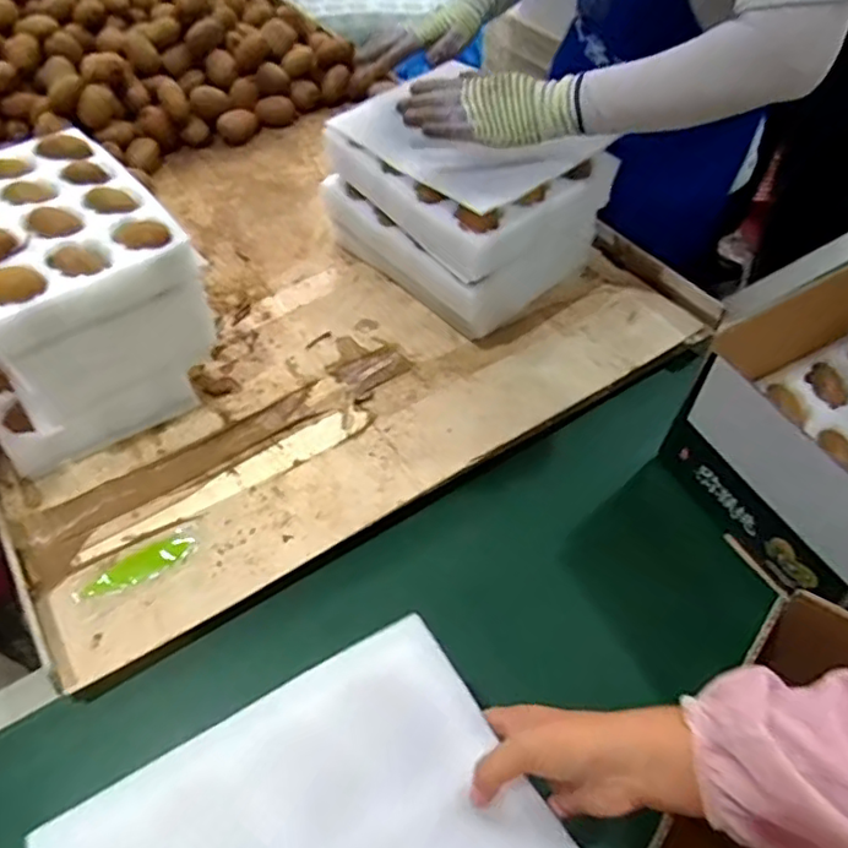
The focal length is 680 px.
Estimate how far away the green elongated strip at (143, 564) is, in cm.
71.8
